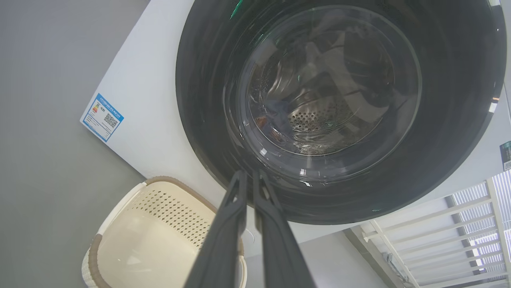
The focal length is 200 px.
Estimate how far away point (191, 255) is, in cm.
52.8
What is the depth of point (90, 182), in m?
0.41
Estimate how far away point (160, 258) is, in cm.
46.3
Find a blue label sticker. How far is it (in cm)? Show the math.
Position in the image: (103, 118)
Edge pixels: (90, 107), (115, 129)
Apparent span = sqrt((115 - 90)^2 + (129 - 107)^2) = 33 px
Physical span: about 7.6 cm
Depth = focal length * physical span / apparent span = 200 * 7.6 / 33 = 46.1 cm
